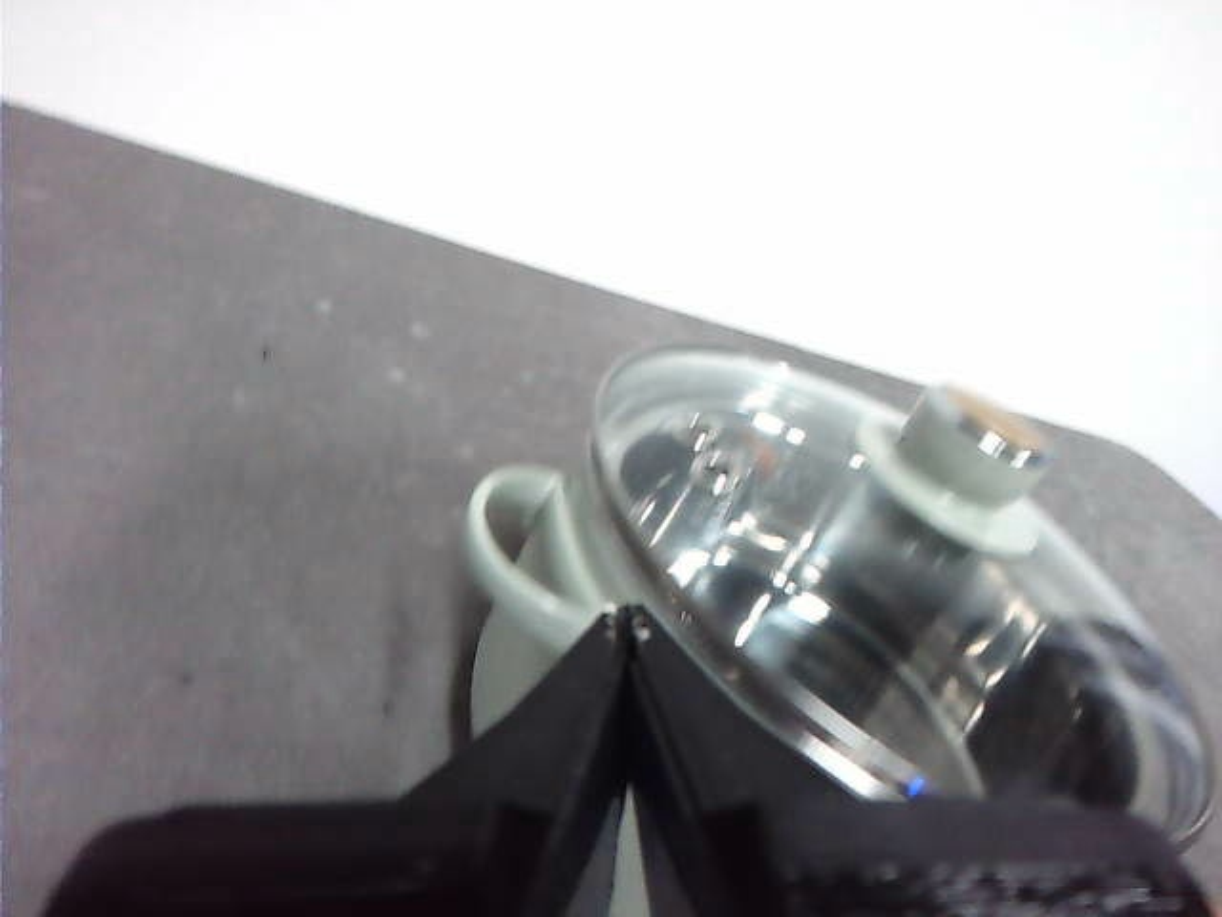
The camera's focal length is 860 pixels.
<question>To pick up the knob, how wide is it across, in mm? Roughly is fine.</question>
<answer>43 millimeters</answer>
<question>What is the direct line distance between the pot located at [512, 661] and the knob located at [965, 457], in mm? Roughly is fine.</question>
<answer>162 millimeters</answer>
